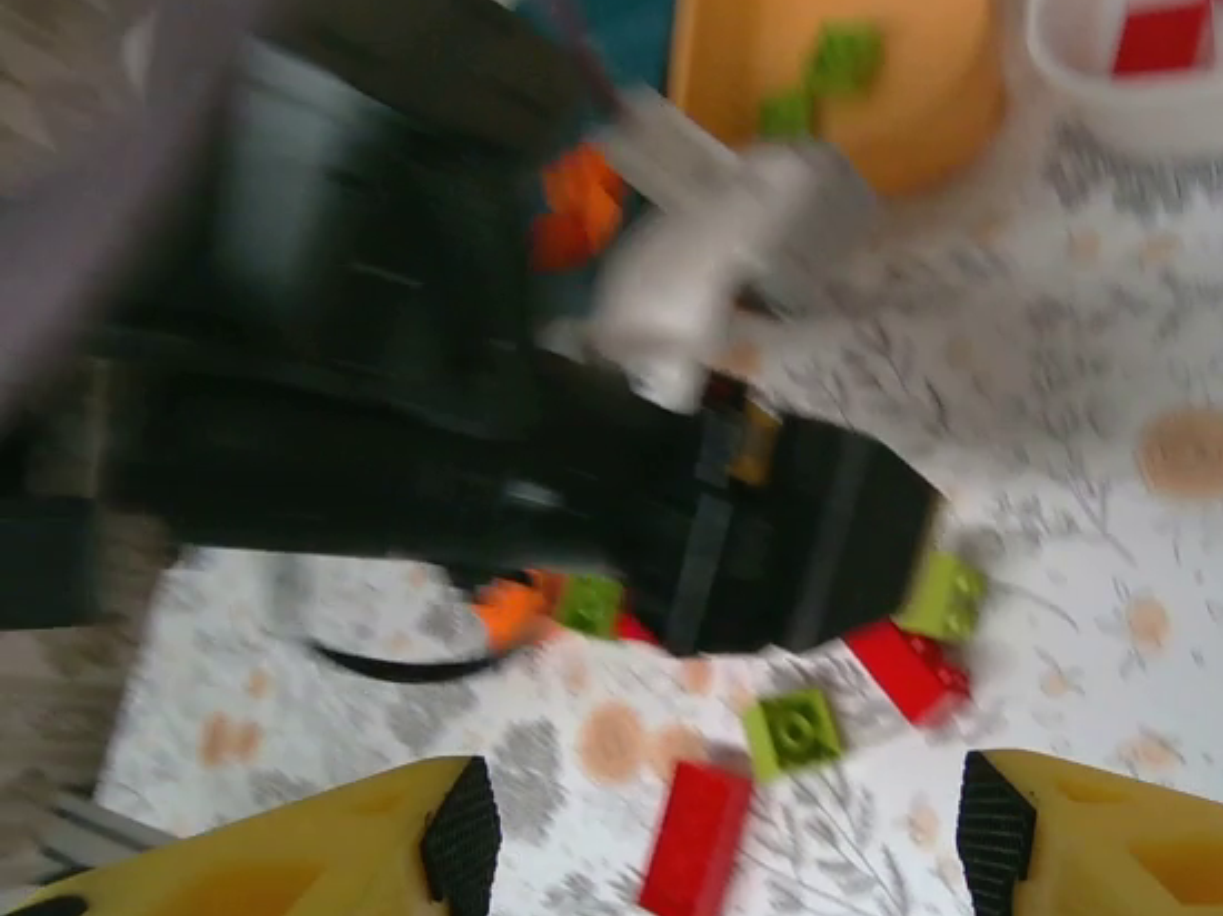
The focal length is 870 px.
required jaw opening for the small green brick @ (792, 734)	1.5in
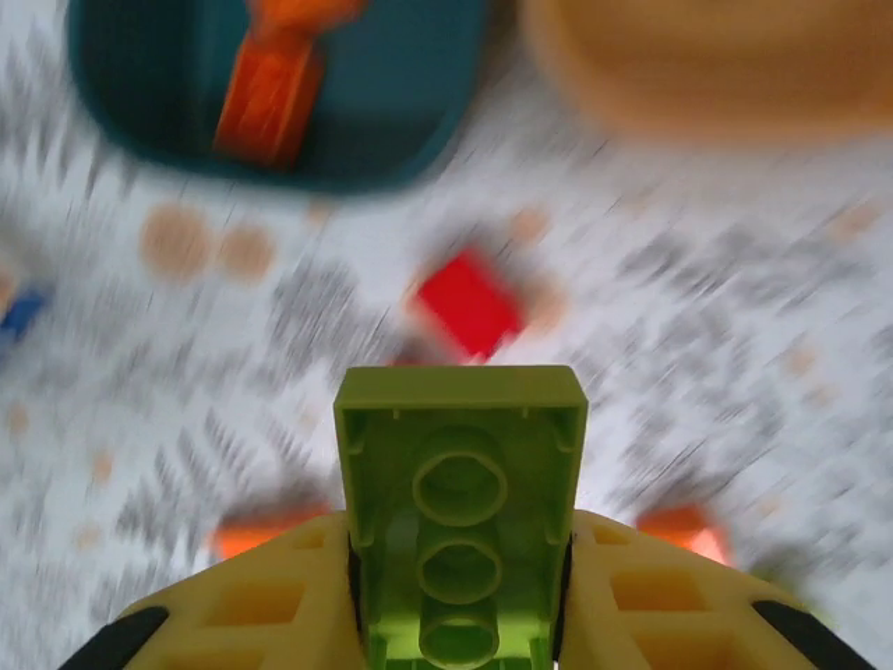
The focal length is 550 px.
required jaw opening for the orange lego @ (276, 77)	1.4in
